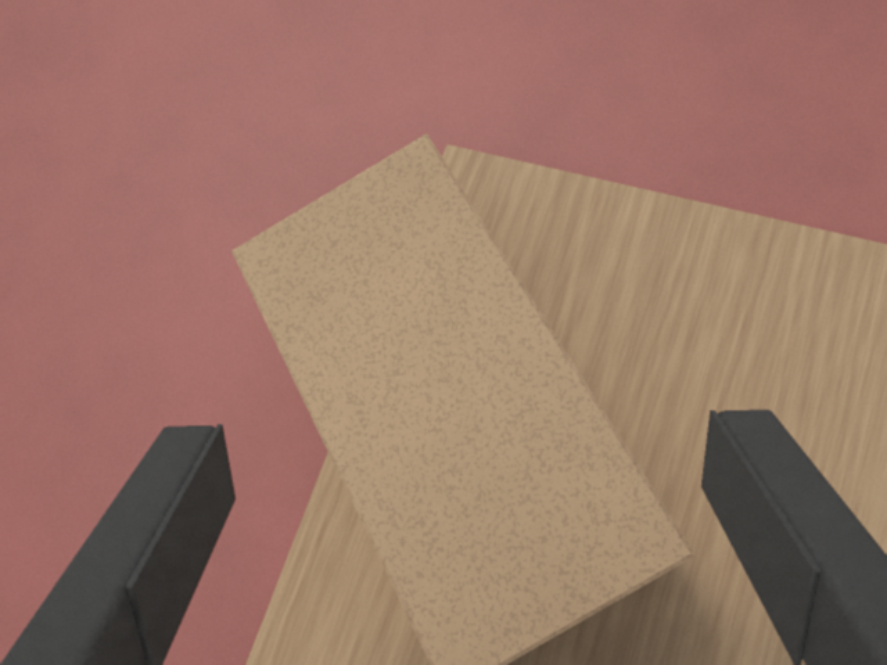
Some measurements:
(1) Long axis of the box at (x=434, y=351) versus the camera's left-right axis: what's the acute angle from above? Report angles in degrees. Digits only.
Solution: 61
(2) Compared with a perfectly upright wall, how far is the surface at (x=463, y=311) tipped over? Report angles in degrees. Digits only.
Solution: 90
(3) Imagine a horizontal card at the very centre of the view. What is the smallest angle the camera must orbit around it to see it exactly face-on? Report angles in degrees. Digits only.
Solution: 20
